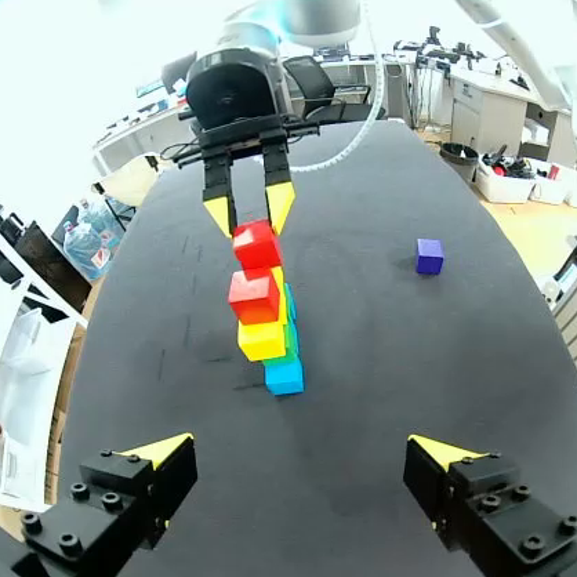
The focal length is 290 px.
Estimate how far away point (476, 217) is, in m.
0.366
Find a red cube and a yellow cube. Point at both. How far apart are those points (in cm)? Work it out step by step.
Red cube: at (253, 298), depth: about 19.9 cm
Yellow cube: at (262, 341), depth: about 21.5 cm
Offset in the image plane: about 3.0 cm
Depth offset = 21.5 - 19.9 = 1.6 cm
Distance = sqrt(offset in the image plane^2 + depth offset^2) = sqrt(3.0^2 + 1.6^2) = 3.4 cm
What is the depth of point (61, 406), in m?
1.230
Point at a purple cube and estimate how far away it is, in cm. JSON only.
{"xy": [431, 257], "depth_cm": 30.4}
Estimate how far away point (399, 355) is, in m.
0.283
